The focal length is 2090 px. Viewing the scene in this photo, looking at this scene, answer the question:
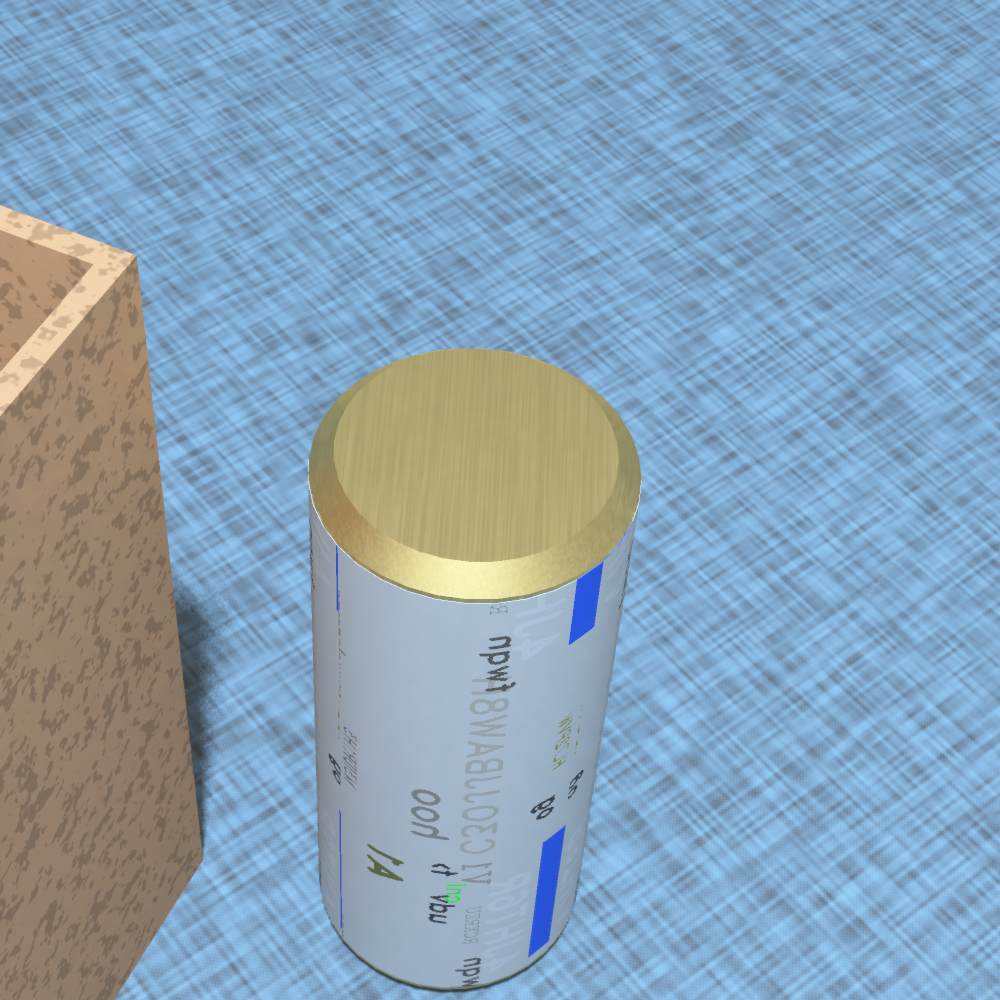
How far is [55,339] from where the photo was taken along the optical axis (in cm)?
29.0

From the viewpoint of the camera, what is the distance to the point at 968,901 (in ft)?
1.425

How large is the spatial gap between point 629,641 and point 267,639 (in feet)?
0.268

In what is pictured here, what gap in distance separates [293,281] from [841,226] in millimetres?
150

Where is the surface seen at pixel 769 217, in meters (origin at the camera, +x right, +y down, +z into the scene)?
(0.073, -0.077, 0.569)

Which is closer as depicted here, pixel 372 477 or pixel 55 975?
pixel 372 477

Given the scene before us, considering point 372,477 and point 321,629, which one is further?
point 321,629

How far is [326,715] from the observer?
36.3cm

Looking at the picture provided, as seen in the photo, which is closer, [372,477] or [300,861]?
[372,477]

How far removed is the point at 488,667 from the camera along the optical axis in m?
0.328

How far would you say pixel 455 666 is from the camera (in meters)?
0.328

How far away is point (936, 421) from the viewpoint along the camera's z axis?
52.3 centimetres

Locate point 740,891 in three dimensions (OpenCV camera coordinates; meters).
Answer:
(0.050, 0.081, 0.433)

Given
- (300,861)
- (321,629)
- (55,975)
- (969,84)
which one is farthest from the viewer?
(969,84)

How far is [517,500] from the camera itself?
323mm

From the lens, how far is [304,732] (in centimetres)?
45.3

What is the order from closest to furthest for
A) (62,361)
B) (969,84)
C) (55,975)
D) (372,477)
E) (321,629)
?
(62,361)
(372,477)
(321,629)
(55,975)
(969,84)

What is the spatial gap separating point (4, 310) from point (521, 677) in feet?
0.323

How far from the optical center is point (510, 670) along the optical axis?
33.0cm

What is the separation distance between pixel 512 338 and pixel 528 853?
0.617 feet

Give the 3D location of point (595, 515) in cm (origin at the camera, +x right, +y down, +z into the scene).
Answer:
(1.5, 0.2, 32.2)

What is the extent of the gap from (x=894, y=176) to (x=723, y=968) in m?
0.254

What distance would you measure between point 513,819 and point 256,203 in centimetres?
24.8
